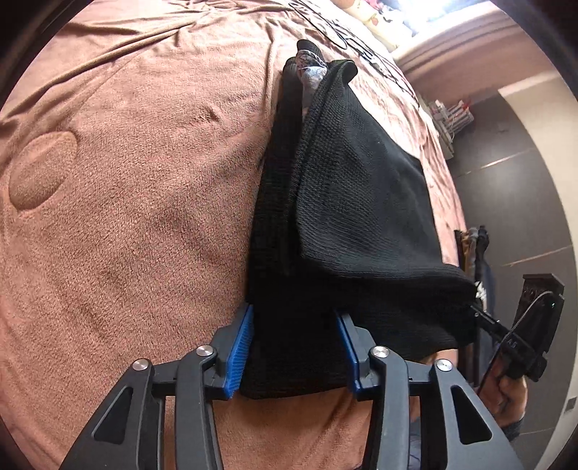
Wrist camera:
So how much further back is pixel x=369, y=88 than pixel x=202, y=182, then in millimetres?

220 millimetres

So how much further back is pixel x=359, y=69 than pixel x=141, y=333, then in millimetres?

252 millimetres

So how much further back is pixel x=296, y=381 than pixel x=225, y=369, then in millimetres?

39 millimetres

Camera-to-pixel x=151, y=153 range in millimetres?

100 millimetres

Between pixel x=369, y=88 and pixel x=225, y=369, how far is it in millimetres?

490 millimetres

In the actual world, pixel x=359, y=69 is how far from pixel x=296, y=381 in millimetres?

526 millimetres

